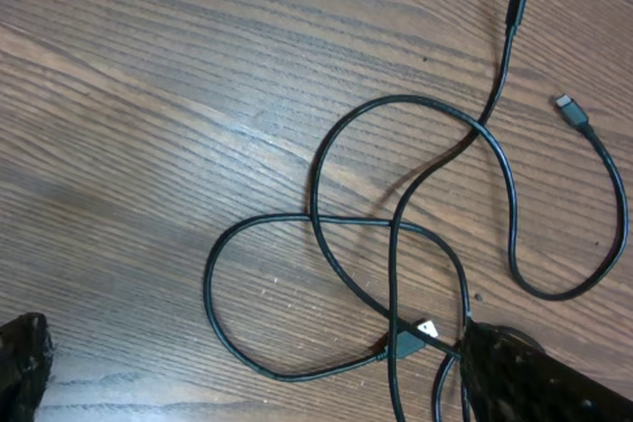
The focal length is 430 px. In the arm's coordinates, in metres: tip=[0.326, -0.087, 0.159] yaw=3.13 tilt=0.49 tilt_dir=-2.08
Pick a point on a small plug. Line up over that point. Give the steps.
Small plug: at (572, 112)
Going straight down, the gripper lands at: (192, 236)
Offset right in the picture ≈ 0.278 m
Offset up in the picture ≈ 0.087 m
Picture right, in the arm's axes = (cos(yaw), sin(yaw)) = (cos(3.13), sin(3.13)) = (-1.000, 0.012)
Picture up, in the arm's axes = (-sin(yaw), cos(yaw)) = (-0.012, -1.000)
Move = offset right × picture right + offset up × picture up = 0.278 × (-1.000, 0.012) + 0.087 × (-0.012, -1.000) = (-0.279, -0.084) m
Target = tip + move = (0.326, -0.087) + (-0.279, -0.084) = (0.047, -0.171) m
Distance to move = √((-0.279)² + (-0.084)²) = 0.291 m
Lined up already (within 0.02 m)? 0.291 ≥ 0.02, so no
